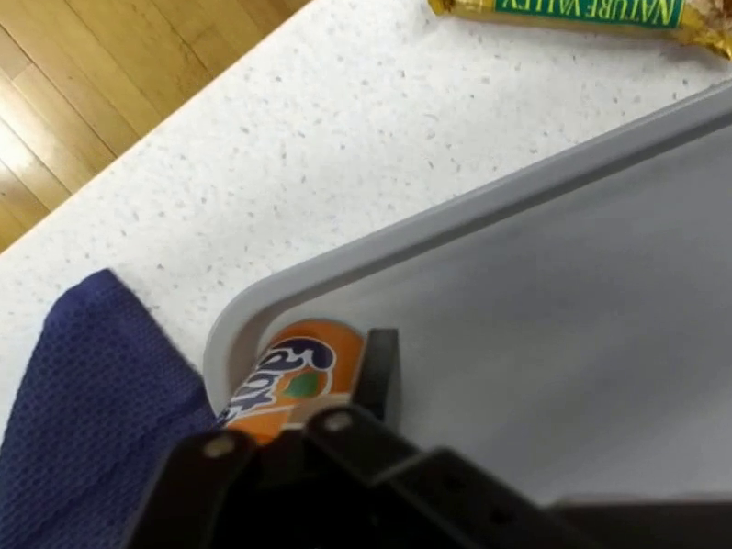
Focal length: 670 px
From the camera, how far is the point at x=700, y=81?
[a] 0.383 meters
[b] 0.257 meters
[b] 0.257 meters
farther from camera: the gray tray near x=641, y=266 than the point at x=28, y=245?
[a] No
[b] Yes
[a] No
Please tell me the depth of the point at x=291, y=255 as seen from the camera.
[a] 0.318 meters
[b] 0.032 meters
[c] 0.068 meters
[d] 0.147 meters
[a] 0.318 meters
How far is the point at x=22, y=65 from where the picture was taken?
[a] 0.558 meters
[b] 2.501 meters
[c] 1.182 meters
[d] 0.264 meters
[c] 1.182 meters
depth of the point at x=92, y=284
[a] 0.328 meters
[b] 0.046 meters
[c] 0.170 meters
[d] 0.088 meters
[a] 0.328 meters
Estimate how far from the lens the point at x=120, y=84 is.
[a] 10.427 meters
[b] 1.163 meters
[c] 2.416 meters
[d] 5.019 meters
[b] 1.163 meters
